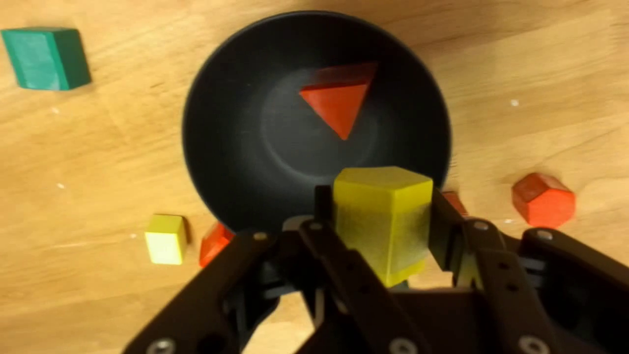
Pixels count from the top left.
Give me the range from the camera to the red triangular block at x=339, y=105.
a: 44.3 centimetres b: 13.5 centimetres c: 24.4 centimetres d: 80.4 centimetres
c
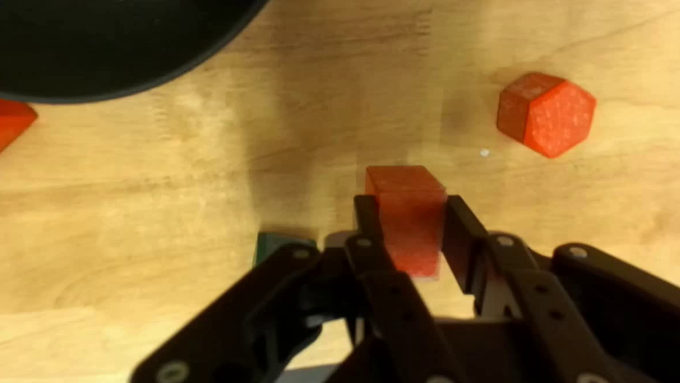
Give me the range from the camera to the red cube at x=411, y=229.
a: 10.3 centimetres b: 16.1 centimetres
b
